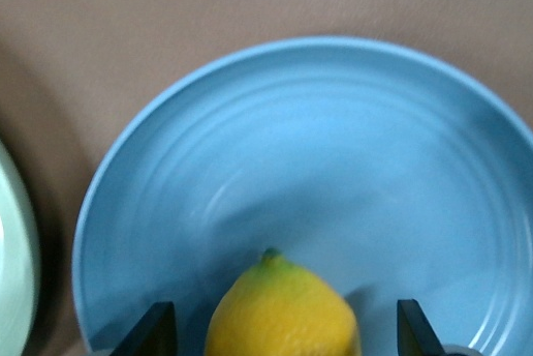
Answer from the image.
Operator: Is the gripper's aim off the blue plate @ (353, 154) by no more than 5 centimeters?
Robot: no
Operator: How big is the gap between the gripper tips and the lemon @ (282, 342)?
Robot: 1.5 inches
